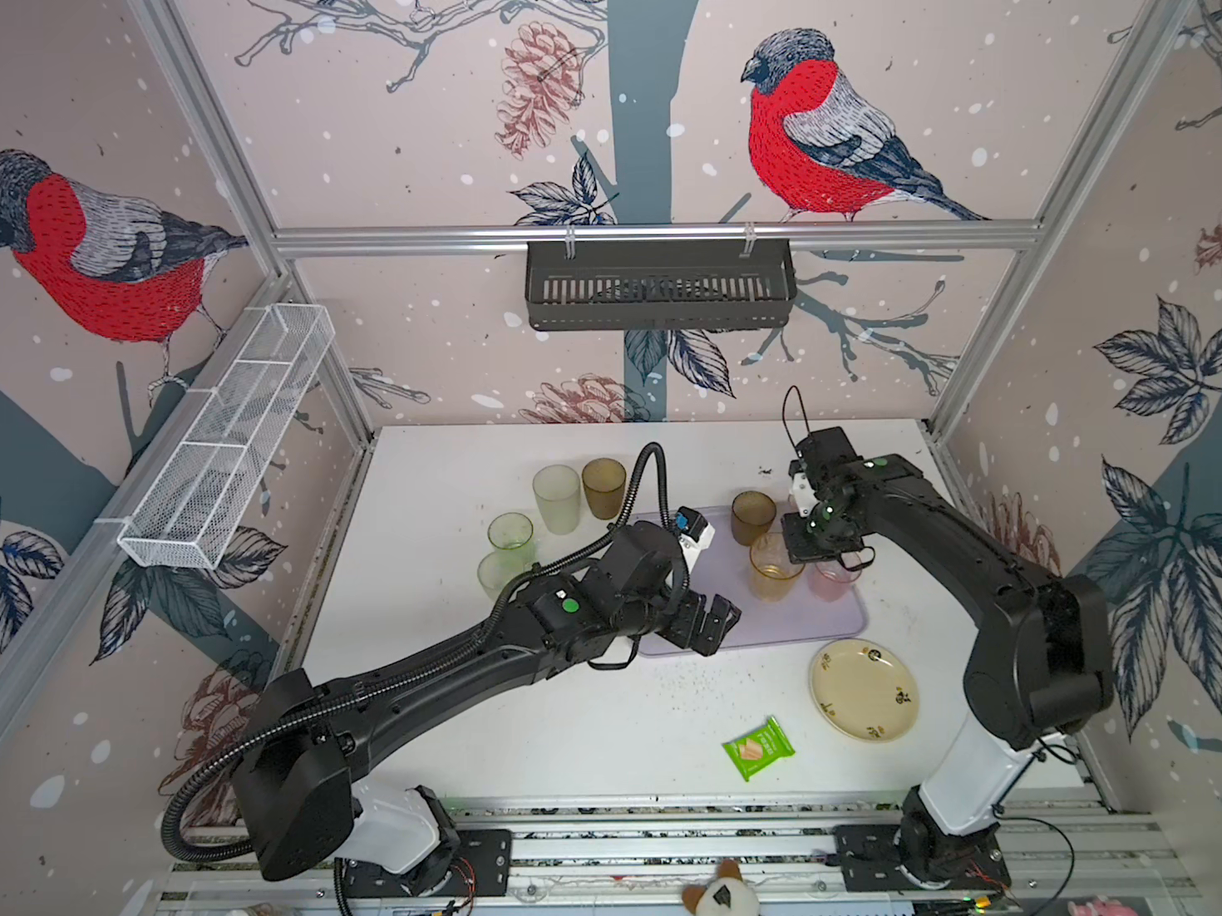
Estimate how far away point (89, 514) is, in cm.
64.5
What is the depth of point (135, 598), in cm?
70.6
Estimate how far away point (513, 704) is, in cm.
87.5
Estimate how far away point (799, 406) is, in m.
0.761
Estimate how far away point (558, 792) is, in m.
0.802
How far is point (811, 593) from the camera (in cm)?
98.4
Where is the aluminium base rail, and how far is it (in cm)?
(488, 836), 76.0 cm
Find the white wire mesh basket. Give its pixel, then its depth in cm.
(186, 519), 70.5 cm
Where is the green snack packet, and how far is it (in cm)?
(766, 746), 82.2 cm
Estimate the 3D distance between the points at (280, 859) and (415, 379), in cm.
91.1
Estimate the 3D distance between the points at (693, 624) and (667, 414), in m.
0.660
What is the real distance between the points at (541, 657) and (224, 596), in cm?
60.1
